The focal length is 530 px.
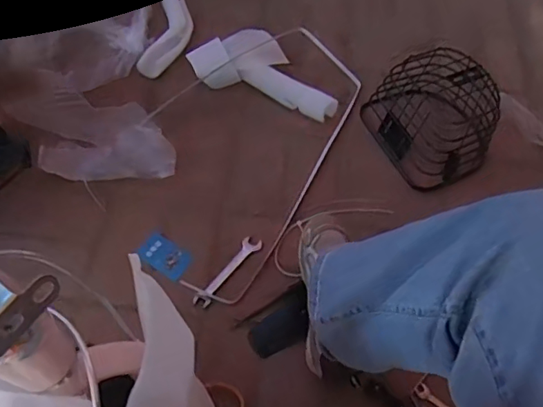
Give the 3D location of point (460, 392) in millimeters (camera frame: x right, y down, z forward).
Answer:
(149, 149, 414)

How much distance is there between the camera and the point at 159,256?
86.1cm

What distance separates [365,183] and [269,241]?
0.710 ft

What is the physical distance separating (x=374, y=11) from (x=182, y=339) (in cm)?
104.2

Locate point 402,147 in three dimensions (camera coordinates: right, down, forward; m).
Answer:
(0.249, -0.107, 0.999)

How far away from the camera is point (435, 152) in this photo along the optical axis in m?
0.94

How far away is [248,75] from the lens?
1.07 m

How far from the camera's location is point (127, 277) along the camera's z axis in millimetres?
862

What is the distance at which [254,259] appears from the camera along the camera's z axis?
890 mm

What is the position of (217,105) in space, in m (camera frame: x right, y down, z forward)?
(-0.106, -0.195, 1.044)

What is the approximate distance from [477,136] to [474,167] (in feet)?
0.20

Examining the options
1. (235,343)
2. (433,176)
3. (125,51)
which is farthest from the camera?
(125,51)

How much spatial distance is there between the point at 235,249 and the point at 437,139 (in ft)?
1.33

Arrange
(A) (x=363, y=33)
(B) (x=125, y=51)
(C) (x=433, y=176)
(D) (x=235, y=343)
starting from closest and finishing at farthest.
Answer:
(D) (x=235, y=343) < (C) (x=433, y=176) < (B) (x=125, y=51) < (A) (x=363, y=33)

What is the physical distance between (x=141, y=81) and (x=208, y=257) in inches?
16.45

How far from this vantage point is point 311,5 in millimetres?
1296

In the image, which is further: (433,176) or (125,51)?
(125,51)

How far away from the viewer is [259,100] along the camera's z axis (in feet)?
3.47

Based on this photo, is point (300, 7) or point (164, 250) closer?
point (164, 250)

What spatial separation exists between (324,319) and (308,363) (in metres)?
0.14

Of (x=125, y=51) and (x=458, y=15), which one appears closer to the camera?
(x=125, y=51)

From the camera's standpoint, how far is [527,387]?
359 mm

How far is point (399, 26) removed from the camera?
4.124 ft
